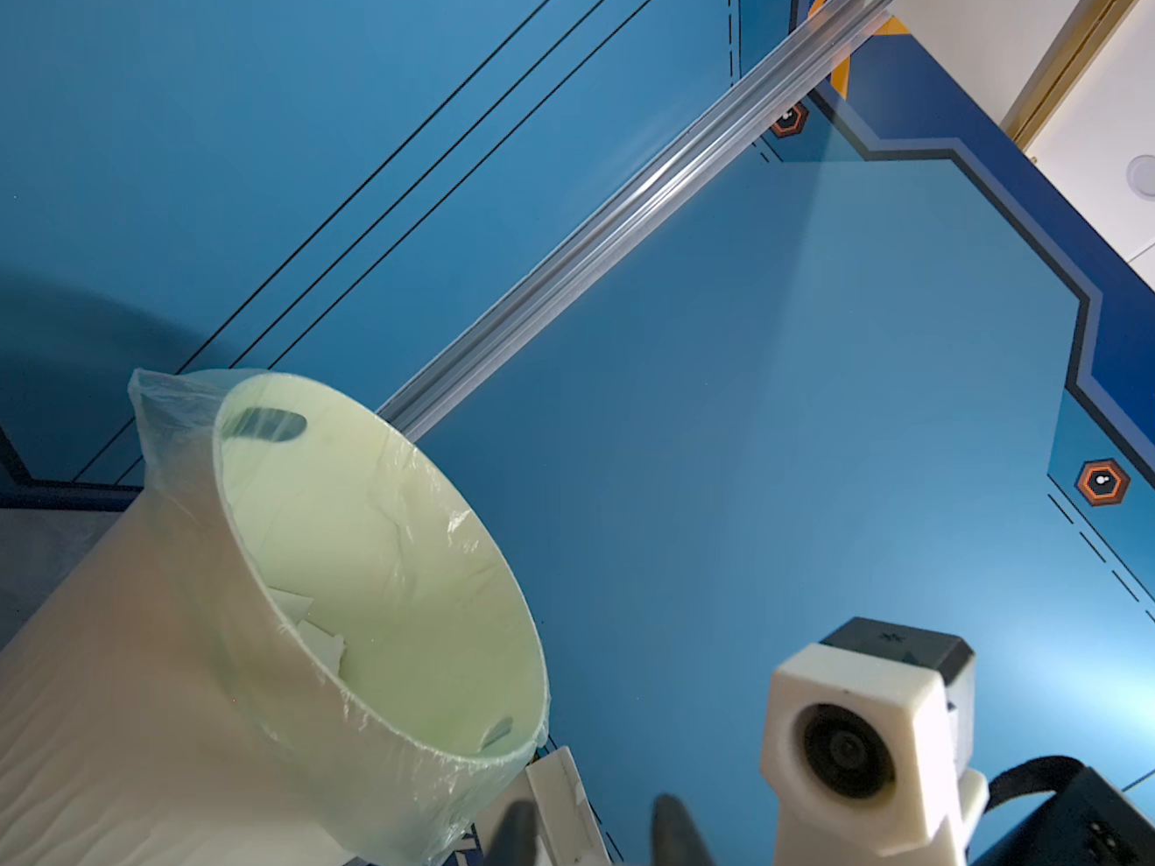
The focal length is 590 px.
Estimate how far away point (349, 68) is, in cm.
39.7
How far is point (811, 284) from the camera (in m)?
0.670
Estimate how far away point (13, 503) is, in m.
0.499
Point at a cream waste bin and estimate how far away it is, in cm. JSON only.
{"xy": [263, 704], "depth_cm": 24.4}
